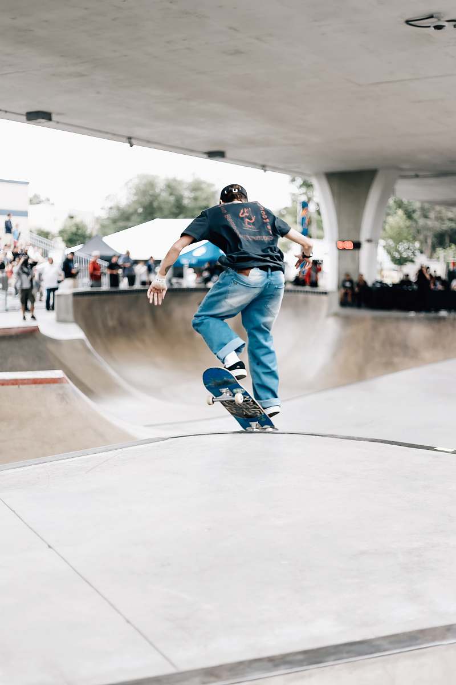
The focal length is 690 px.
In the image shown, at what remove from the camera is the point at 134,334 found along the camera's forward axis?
20.3 meters

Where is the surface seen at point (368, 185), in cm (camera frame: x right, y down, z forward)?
(498, -557, 2430)

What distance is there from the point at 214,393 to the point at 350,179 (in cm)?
2111

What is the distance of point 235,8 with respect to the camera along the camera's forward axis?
861 centimetres

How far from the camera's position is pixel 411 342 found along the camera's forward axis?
21.1 meters

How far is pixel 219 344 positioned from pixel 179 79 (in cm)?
901

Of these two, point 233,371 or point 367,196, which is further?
point 367,196

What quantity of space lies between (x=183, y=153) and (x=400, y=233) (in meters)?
51.3

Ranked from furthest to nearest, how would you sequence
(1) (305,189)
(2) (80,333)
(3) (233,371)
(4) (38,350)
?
(1) (305,189), (2) (80,333), (4) (38,350), (3) (233,371)

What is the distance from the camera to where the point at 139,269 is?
84.9ft

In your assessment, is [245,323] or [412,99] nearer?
[245,323]

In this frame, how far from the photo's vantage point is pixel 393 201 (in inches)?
2790

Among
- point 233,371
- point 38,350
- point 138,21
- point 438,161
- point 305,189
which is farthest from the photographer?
point 305,189

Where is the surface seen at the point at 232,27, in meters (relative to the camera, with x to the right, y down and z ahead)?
(0.07, -4.29, 9.35)

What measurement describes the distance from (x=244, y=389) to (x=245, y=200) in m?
1.32

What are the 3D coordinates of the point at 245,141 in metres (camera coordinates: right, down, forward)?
(0.48, -5.53, 18.92)

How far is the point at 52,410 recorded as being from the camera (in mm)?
6336

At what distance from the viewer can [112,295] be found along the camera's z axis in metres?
20.3

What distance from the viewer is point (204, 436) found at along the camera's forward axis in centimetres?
435

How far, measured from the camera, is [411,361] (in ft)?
68.1

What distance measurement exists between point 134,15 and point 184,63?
242 cm

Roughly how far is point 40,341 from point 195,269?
18387mm

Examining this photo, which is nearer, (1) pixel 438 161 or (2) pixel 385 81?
(2) pixel 385 81
